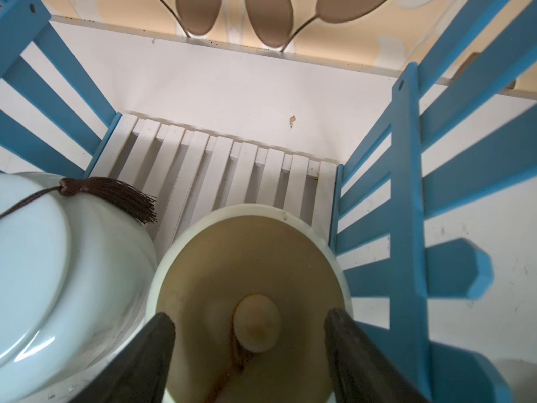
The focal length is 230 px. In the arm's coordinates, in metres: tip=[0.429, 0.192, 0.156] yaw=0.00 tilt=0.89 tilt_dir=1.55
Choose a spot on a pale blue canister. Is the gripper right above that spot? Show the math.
Pale blue canister: at (5, 261)
Where the gripper would land: (244, 314)
Error right in the picture ≈ -0.113 m
Error up in the picture ≈ 0.024 m
Picture right, in the arm's axes = (cos(yaw), sin(yaw)) = (cos(0.00), sin(0.00)) = (1.000, 0.000)
Picture up, in the arm's axes = (-sin(yaw), cos(yaw)) = (0.000, 1.000)
Move = error right · picture right + error up · picture up = -0.113 · (1.000, 0.000) + 0.024 · (0.000, 1.000) = (-0.113, 0.024) m
New position = tip + move = (0.429, 0.192) + (-0.113, 0.024) = (0.316, 0.216) m
Distance to move = √((-0.113)² + 0.024²) = 0.116 m
Lined up (within 0.02 m)? 0.116 ≥ 0.02, so no
